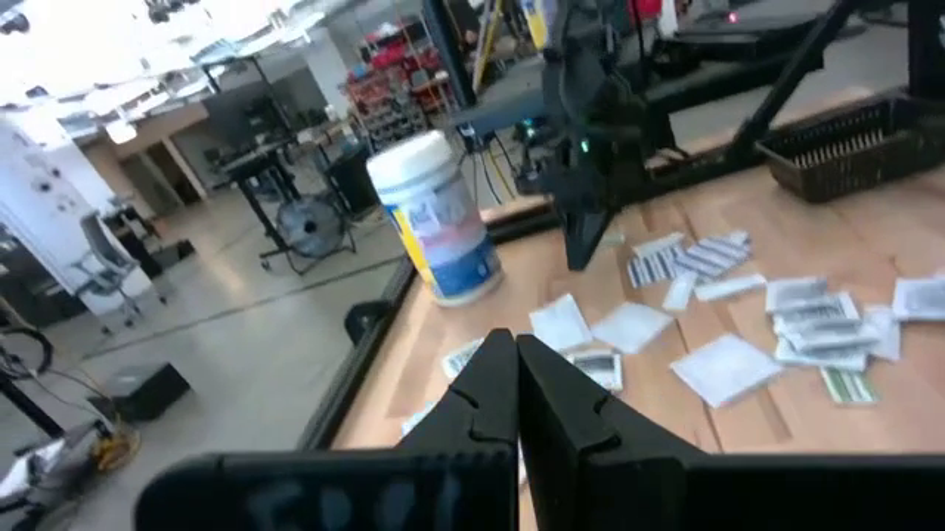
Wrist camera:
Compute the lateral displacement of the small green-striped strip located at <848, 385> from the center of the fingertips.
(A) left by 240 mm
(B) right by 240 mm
B

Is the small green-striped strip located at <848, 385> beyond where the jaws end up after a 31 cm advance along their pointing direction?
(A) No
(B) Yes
A

